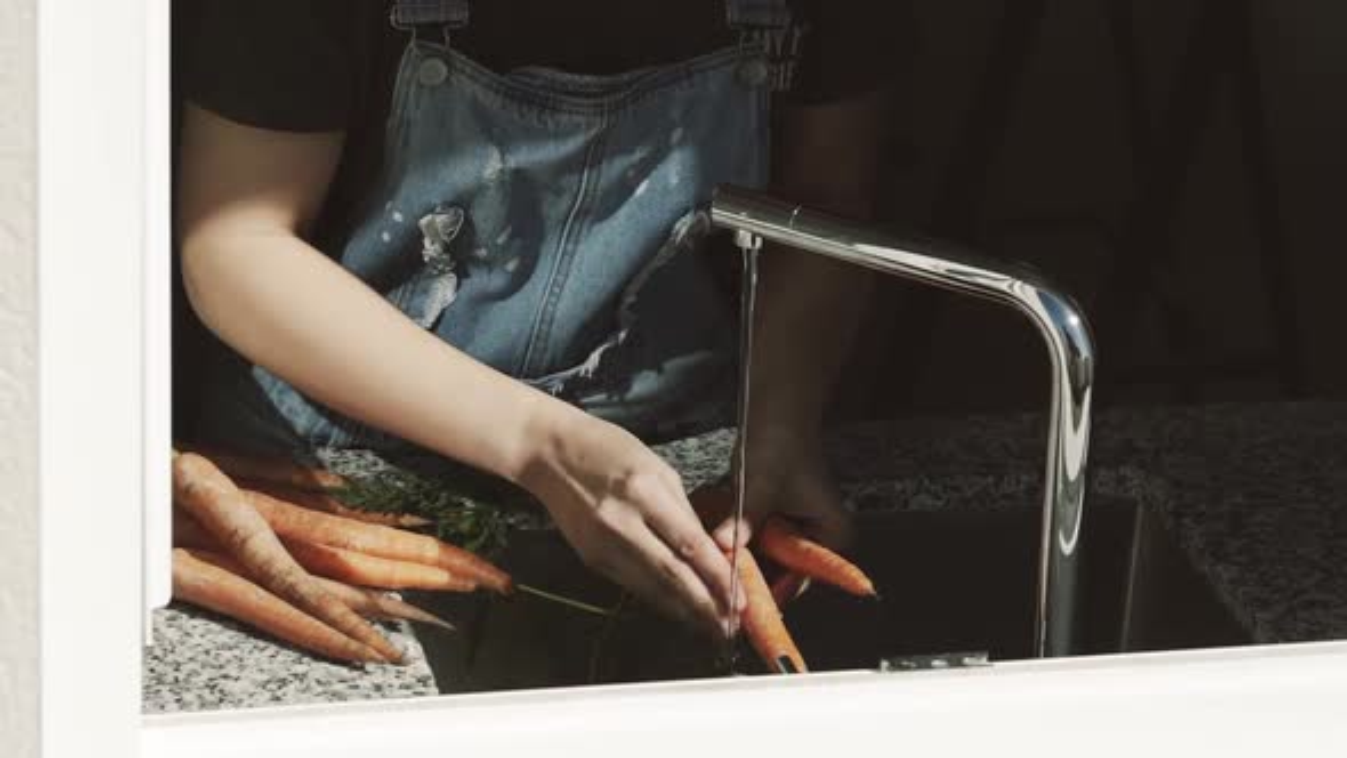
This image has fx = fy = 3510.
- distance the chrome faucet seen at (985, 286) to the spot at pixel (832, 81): 0.51 metres
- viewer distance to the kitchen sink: 2.16 metres
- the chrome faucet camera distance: 1.77 metres
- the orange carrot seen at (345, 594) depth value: 1.95 metres
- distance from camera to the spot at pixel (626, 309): 2.22 metres
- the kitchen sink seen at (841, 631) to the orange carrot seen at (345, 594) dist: 0.35 metres
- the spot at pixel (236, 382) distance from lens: 2.24 metres
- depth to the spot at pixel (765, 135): 2.25 metres
